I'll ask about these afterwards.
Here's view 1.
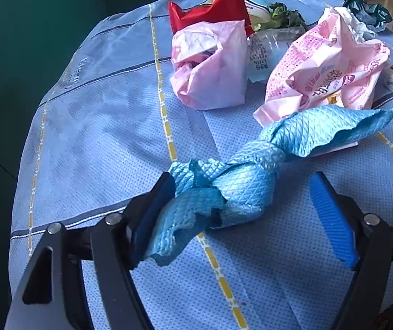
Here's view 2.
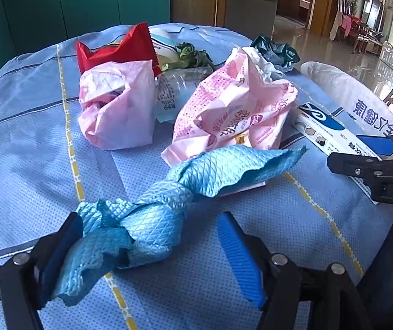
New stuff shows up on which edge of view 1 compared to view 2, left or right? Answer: left
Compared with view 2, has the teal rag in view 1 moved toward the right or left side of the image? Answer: right
